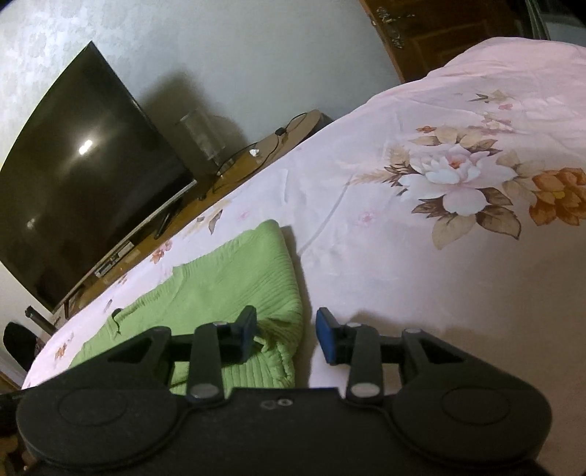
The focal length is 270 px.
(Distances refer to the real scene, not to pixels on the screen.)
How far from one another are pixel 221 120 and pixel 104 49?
65.1cm

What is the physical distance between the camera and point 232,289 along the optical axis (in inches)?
10.16

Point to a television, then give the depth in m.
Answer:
[73,183], 0.757 m

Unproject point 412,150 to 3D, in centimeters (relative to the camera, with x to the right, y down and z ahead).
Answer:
(14.4, -11.2, 27.3)

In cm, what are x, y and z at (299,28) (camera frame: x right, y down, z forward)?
(5.4, -87.4, 81.8)

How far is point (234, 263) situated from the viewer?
0.29 metres

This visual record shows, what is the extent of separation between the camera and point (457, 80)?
0.34 metres

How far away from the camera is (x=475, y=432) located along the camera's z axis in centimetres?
3.5

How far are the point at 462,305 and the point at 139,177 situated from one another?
0.96m

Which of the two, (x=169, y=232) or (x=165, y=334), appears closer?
(x=165, y=334)

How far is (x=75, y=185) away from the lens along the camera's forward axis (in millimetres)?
764

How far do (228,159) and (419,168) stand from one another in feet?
2.85

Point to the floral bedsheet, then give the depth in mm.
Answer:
(421, 238), 188 mm

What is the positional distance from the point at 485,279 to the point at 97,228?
1.13 metres

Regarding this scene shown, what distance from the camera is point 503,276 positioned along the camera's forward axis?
125mm

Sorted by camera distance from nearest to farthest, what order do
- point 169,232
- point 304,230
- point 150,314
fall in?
1. point 304,230
2. point 150,314
3. point 169,232

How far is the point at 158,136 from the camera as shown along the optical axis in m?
0.76

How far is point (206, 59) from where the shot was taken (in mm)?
843

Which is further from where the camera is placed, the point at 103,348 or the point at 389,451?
the point at 103,348
